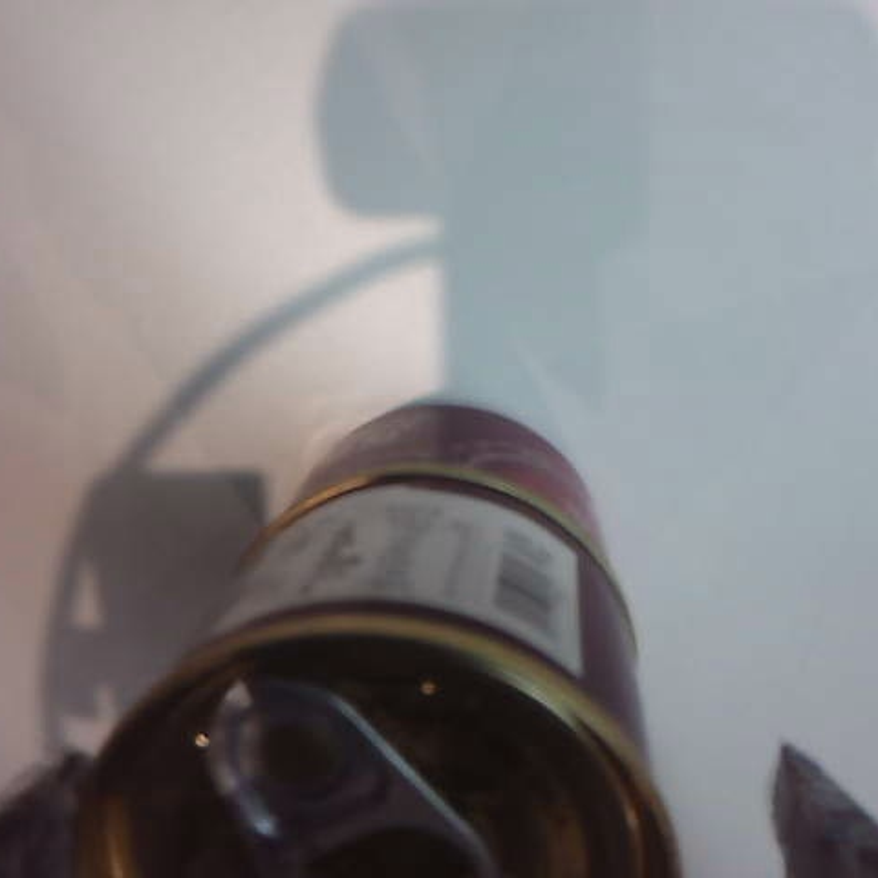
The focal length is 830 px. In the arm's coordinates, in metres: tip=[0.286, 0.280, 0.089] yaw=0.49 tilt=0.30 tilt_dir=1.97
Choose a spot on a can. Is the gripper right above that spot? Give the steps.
Can: at (406, 703)
Where the gripper would land: (435, 760)
Gap right in the picture ≈ -0.001 m
Gap up in the picture ≈ 0.017 m
Picture right, in the arm's axes = (cos(yaw), sin(yaw)) = (cos(0.49), sin(0.49)) = (0.882, 0.471)
Picture up, in the arm's axes = (-sin(yaw), cos(yaw)) = (-0.471, 0.882)
Move = gap right × picture right + gap up × picture up = -0.001 × (0.882, 0.471) + 0.017 × (-0.471, 0.882) = (-0.009, 0.015) m
New position = tip + move = (0.286, 0.280) + (-0.009, 0.015) = (0.277, 0.295) m
Length of the move = √((-0.009)² + 0.015²) = 0.017 m
Lined up (within 0.02 m)? 0.017 < 0.02, so yes
